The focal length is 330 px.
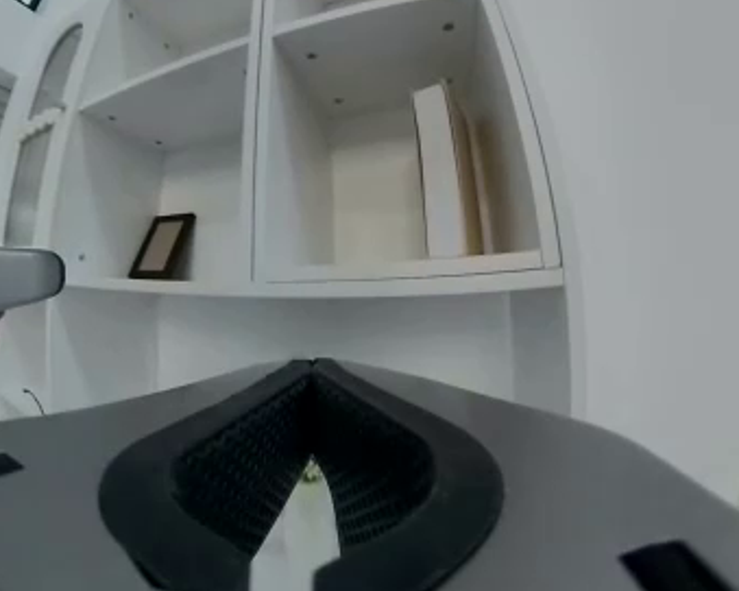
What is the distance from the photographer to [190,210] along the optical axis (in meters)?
0.605

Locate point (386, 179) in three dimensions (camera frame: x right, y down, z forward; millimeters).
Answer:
(32, -187, 521)

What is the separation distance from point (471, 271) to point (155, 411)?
0.248m

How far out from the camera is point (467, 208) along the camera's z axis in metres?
0.367

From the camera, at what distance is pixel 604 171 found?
45.6cm

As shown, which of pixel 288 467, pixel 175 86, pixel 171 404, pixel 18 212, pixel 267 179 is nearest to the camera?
pixel 171 404

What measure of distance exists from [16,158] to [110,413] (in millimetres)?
832

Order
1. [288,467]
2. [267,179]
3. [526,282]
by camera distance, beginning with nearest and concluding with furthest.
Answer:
[288,467]
[526,282]
[267,179]

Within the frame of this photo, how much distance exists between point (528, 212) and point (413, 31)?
0.860 feet

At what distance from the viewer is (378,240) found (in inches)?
20.83

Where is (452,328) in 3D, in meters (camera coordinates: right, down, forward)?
(0.126, 0.052, 0.520)

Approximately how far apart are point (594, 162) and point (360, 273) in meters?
0.444

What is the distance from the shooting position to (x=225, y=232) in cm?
58.7

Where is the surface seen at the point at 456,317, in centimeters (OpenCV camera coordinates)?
(13.3, 3.6, 51.8)

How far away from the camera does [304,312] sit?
57.1 cm

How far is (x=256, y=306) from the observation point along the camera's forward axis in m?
0.592

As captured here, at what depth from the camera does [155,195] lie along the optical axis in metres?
0.612

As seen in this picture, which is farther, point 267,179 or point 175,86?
point 175,86

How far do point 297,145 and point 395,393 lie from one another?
38.3 cm

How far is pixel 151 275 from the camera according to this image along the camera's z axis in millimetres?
554

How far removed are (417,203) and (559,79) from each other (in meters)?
0.340

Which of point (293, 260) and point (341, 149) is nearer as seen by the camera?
point (293, 260)

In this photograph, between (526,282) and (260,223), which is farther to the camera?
(260,223)
